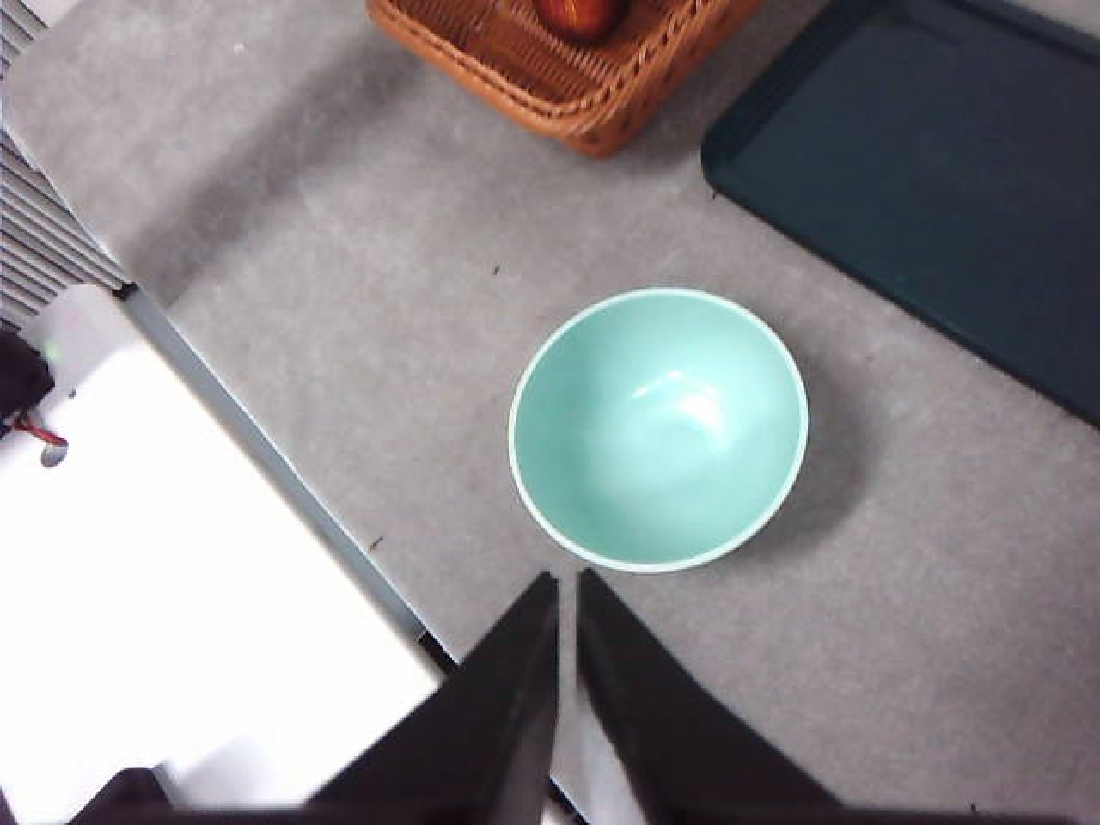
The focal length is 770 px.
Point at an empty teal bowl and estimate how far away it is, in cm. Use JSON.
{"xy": [660, 427], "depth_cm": 36.3}
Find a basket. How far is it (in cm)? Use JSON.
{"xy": [568, 78], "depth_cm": 45.3}
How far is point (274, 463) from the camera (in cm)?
42.4
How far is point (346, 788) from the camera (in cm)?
6.9
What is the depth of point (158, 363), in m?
0.47
